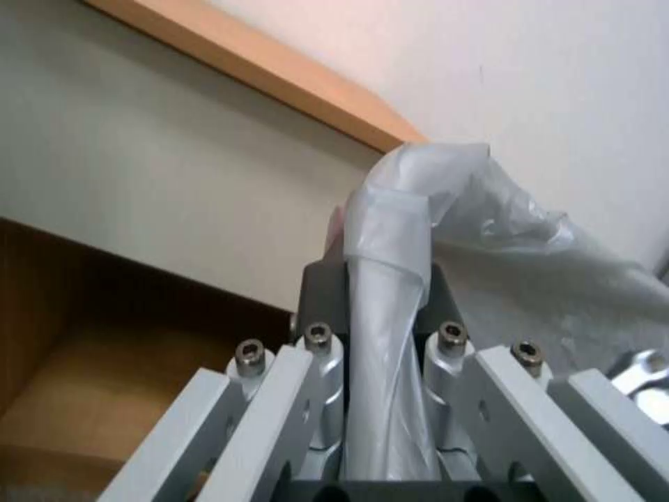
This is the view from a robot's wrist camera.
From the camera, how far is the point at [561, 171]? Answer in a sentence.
From where the picture was taken, the point at [561, 171] is about 67.4 centimetres away.
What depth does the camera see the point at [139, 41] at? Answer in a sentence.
From the viewpoint of this photo, the point at [139, 41] is 23.4 centimetres away.
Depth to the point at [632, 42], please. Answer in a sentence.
From the lens, the point at [632, 42] is about 60.7 centimetres away.
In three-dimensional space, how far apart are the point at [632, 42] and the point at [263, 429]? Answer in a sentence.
The Euclidean distance from the point at [632, 42] to the point at [263, 429] measures 82.9 centimetres.
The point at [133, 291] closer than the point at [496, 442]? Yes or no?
No
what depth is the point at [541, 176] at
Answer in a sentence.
The point at [541, 176] appears at a camera distance of 67.1 centimetres.
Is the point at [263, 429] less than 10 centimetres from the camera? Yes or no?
Yes
